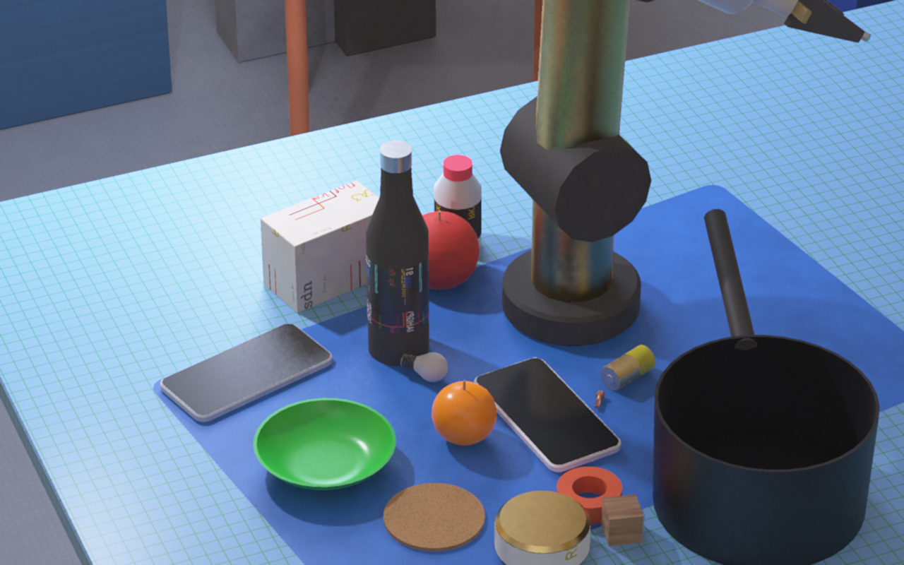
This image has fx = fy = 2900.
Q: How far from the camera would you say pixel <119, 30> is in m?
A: 4.44
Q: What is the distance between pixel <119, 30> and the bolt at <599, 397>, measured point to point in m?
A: 1.86
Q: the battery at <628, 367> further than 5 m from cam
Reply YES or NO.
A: NO
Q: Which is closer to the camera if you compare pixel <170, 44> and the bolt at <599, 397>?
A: bolt at <599, 397>
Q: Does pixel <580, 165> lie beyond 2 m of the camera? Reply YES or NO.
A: YES
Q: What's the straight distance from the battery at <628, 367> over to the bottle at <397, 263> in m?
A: 0.24
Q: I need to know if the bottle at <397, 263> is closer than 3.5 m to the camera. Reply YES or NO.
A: YES
